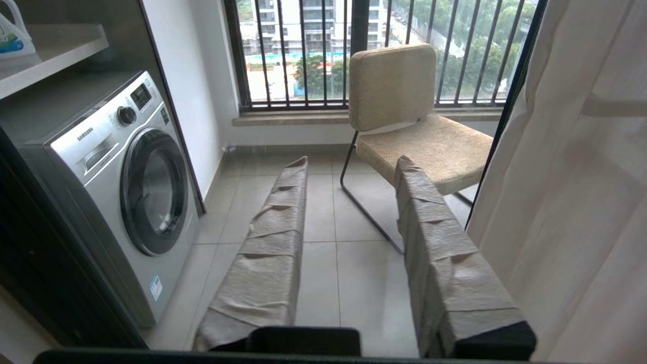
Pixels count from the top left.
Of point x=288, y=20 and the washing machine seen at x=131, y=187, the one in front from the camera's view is the washing machine seen at x=131, y=187.
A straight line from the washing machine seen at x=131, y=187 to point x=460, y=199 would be 1.4 metres long.
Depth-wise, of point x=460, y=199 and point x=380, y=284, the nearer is point x=380, y=284.
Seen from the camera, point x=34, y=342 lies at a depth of 0.7 metres.
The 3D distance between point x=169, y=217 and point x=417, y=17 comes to 1.5 metres.
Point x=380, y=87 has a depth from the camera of 1.4 metres.
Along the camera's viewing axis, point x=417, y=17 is 1.6 metres out.
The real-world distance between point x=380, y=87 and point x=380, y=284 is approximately 0.8 metres.
